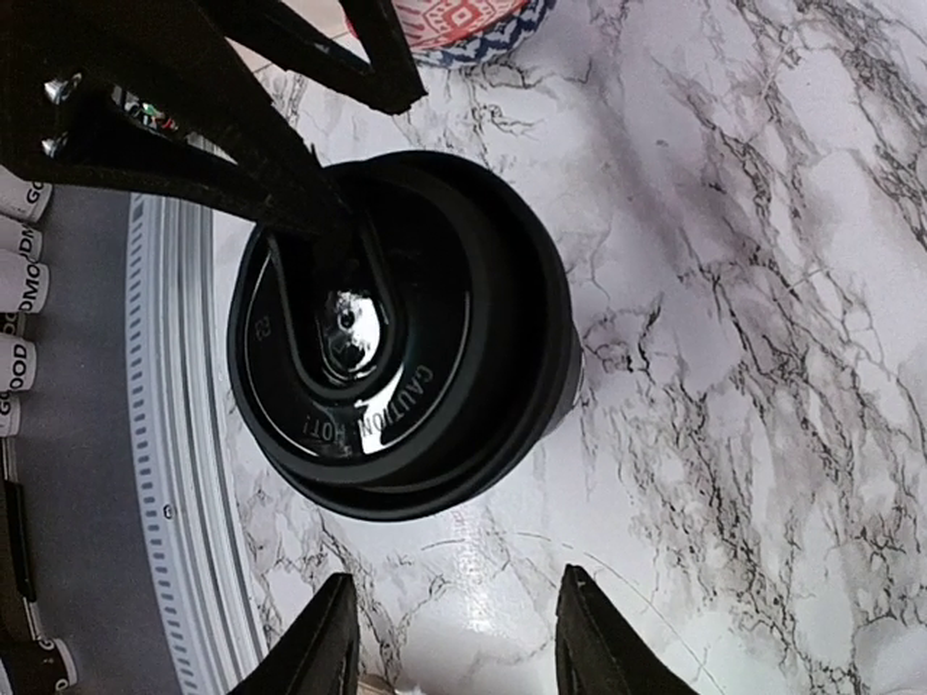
Input: If the hand keeps moving straight where it points, how far until the fingertips are level with the black coffee cup @ (403, 368), in millimeters? Number only.
Output: 22
Input: Looking at the image, how far left or right of the fingertips is the black coffee cup @ (403, 368), in millimeters? Number only. Positive means right.
Output: -10
Input: What vertical correction in the tool frame aligns the tool tip with the black coffee cup @ (403, 368), in millimeters? Number only. Count down as positive.
Output: -42
